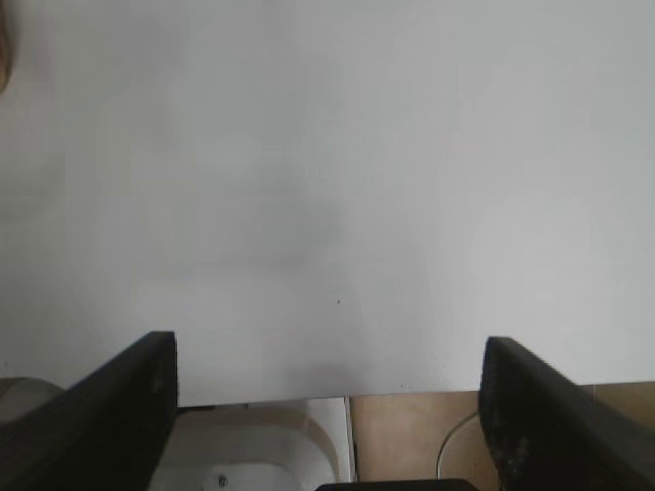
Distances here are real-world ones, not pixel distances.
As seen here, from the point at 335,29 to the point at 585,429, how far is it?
246 mm

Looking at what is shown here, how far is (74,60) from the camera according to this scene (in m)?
0.290

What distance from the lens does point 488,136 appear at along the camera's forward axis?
279 millimetres

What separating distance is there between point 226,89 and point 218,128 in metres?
0.021

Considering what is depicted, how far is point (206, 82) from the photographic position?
0.938ft

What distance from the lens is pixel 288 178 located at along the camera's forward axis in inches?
11.25

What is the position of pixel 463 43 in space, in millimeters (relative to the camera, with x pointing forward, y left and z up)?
(278, -70, 100)

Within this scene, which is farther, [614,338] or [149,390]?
[614,338]

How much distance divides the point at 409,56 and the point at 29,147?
0.703 feet

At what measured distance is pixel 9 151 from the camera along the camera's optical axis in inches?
11.58

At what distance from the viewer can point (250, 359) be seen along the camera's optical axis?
0.289 m

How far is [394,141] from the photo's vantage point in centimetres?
28.2

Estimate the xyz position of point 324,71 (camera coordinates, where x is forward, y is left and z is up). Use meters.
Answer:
(0.283, 0.003, 0.088)

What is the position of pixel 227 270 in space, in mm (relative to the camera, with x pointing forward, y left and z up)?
(289, 57, -20)

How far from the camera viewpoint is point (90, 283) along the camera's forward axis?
29.3 cm

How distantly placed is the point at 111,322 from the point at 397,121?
0.192 meters

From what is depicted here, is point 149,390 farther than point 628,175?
No

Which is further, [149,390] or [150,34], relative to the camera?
[150,34]

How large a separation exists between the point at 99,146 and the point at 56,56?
0.178 ft

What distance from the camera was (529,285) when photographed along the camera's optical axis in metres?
0.279

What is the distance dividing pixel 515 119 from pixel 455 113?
1.22 inches
